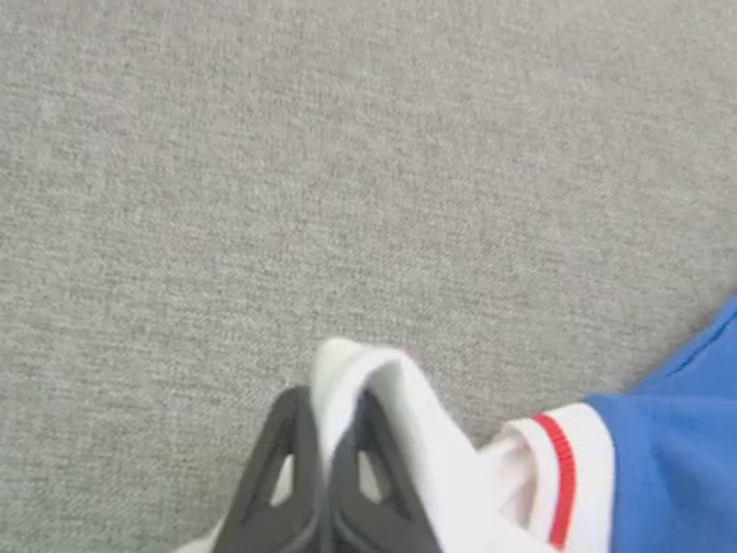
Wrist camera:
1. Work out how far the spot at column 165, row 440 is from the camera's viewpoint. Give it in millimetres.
128 mm.
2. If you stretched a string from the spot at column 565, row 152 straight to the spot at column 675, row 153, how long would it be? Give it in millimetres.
37 mm.
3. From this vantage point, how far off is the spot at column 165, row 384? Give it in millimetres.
133 mm.
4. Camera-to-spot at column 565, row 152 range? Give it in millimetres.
204 mm.
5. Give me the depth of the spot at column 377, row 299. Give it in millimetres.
159 mm.
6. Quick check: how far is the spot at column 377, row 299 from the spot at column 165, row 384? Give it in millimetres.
49 mm.
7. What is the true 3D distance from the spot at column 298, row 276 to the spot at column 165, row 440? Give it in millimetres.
45 mm.
